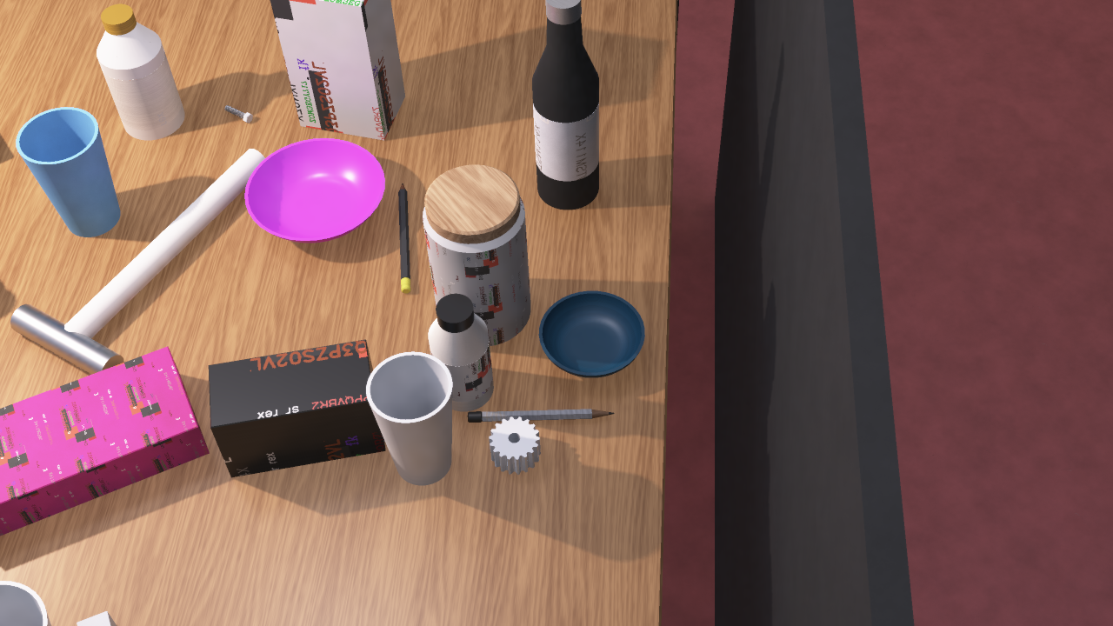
Give me the range from the camera to the pencil at pixel x=404, y=240. Report lengths in m.
=> Approx. 1.25 metres
I'm trying to figure out how much farther back pixel x=337, y=171 is than the bottle at pixel x=463, y=351. Any idea? Report lengths in m.
=> Approx. 0.23 metres
Checking: how far is the box at pixel x=293, y=409 from my camera right now? Report lengths in m.
=> Approx. 1.05 metres
